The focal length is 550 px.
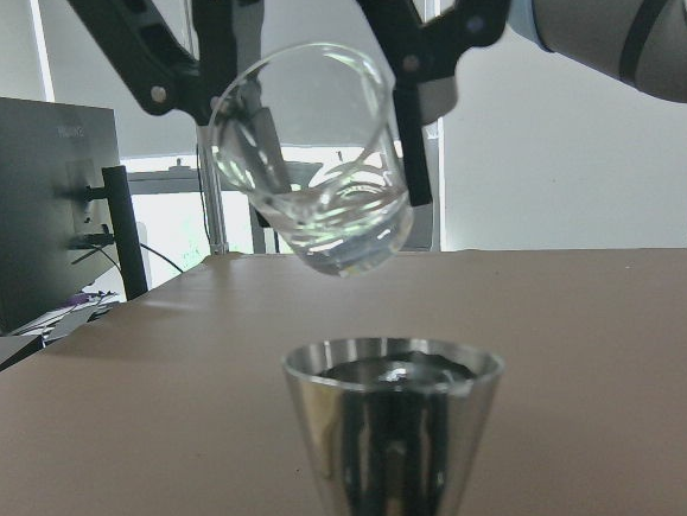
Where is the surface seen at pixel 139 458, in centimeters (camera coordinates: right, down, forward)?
(-18.1, 17.8, 48.7)

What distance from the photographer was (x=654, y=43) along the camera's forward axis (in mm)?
268

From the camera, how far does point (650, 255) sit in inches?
41.25

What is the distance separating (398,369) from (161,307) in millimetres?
777

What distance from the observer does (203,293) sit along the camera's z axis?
0.990 m

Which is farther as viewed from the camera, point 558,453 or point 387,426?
point 558,453

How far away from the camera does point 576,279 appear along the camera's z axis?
0.924m

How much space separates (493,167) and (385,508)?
7.112 feet

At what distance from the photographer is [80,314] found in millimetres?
1051

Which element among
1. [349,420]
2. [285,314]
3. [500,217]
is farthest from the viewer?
[500,217]

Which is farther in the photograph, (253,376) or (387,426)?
(253,376)

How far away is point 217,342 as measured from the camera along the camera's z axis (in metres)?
0.749

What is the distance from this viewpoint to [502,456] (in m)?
0.454

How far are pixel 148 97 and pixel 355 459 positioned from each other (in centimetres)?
14.5

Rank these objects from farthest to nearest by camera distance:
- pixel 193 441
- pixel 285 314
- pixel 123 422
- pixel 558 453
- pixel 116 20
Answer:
1. pixel 285 314
2. pixel 123 422
3. pixel 193 441
4. pixel 558 453
5. pixel 116 20

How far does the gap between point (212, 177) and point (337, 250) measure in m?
1.060

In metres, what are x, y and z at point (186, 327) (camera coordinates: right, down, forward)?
(-0.232, 0.104, 0.817)

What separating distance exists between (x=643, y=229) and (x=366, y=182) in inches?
88.70

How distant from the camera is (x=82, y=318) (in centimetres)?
103.0

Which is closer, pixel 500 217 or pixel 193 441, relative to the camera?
pixel 193 441

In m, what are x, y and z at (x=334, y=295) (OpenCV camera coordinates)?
(-0.016, 0.064, 0.922)

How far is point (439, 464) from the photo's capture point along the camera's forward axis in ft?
0.482

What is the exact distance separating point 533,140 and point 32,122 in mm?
1792
